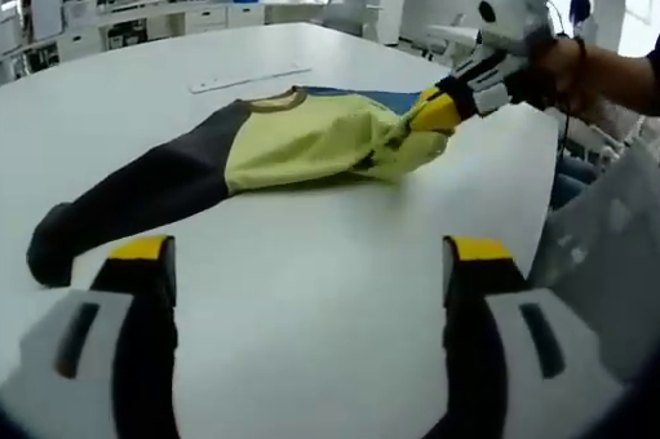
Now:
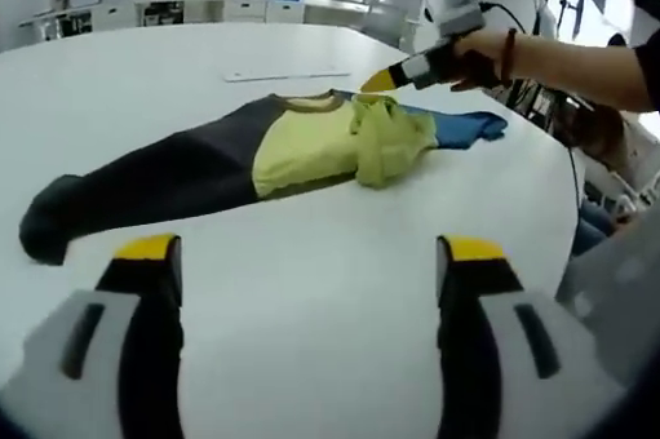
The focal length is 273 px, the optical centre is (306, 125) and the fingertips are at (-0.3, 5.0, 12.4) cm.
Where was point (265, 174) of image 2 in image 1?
[240, 177]
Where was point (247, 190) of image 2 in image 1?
[225, 192]
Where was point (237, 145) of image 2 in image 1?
[210, 152]
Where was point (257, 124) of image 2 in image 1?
[227, 130]
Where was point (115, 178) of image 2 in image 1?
[104, 197]
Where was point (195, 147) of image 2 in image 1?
[173, 159]
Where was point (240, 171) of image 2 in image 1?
[217, 176]
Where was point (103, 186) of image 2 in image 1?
[95, 206]
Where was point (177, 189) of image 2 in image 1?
[162, 199]
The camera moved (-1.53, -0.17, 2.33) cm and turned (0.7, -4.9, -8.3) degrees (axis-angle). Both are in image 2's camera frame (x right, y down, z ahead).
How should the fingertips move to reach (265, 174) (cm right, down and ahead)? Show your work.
In image 1: (240, 177)
Lens distortion: small
Without the rotation = (240, 177) rotated by (-0.7, 4.9, 8.3) degrees = (257, 171)
Parallax in x = 257 - 265 = -8 px, too small to triangulate
Estimated depth ≈ 26.5 cm
Right of the camera ≈ -4.1 cm
Down from the camera ≈ 4.9 cm
From the fingertips = (right, down, depth) - fingertips = (-4.1, 4.9, 26.5) - (-0.3, 5.0, 12.4) = (-3.8, -0.1, 14.1) cm
Would the fingertips close on that exact spot? no
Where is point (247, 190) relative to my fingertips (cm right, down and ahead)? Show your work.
In image 1: (225, 192)
Lens distortion: small
Without the rotation = (225, 192) rotated by (-0.7, 4.9, 8.3) degrees = (241, 183)
Parallax in y = 183 - 190 = -7 px, too small to triangulate
Estimated depth ≈ 25.3 cm
Right of the camera ≈ -5.7 cm
Down from the camera ≈ 6.3 cm
From the fingertips = (right, down, depth) - fingertips = (-5.7, 6.3, 25.3) - (-0.3, 5.0, 12.4) = (-5.4, 1.3, 12.9) cm
Would the fingertips close on that exact spot? no
